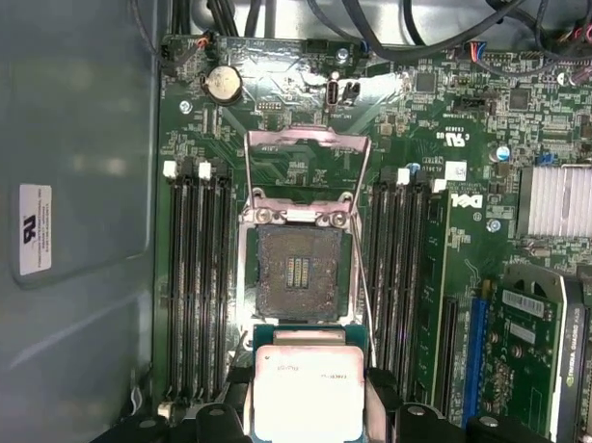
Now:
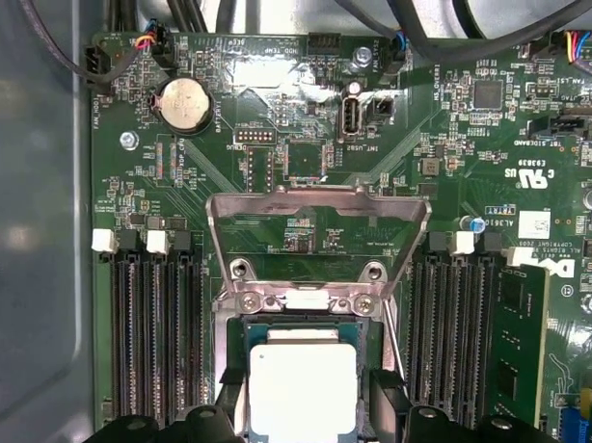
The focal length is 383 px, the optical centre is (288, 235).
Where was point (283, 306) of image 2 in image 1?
[285, 220]
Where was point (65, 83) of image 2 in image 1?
[147, 66]
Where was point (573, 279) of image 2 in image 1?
[481, 209]
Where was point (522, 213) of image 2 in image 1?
[447, 162]
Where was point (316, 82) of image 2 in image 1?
[311, 71]
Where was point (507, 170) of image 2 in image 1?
[438, 134]
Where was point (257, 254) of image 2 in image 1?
[269, 185]
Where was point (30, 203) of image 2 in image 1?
[130, 139]
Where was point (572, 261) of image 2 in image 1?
[480, 196]
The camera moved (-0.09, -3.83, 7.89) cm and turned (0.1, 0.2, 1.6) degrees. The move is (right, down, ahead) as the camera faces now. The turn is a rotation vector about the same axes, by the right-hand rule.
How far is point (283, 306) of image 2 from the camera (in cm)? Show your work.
Match in image 1: (285, 220)
Lens distortion: small
Without the rotation = (285, 220) rotated by (-0.1, -0.2, -1.6) degrees = (283, 221)
Parallax in y = 221 − 306 = -85 px
Pixels from centre = 221 − 235 = -14 px
Depth = (focal length × move down − pixels from centre × move ahead) ÷ parallax = (383 × (-3.83) − (-14) × 7.89) ÷ (-85) = (-1466.89 − (-110.46)) ÷ (-85) = -1356.43 ÷ (-85) = 16.0 cm
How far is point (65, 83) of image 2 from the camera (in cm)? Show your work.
Match in image 1: (147, 66)
Lens distortion: small
Without the rotation = (147, 66) rotated by (-0.1, -0.2, -1.6) degrees = (141, 71)
Parallax in x = 141 − 65 = 76 px
Pixels from centre = 141 − 288 = -147 px
Depth = (focal length × move right − pixels from centre × move ahead) ÷ parallax = (383 × (-0.09) − (-147) × 7.89) ÷ 76 = (-34.47 − (-1159.83)) ÷ 76 = 1125.36 ÷ 76 = 14.8 cm
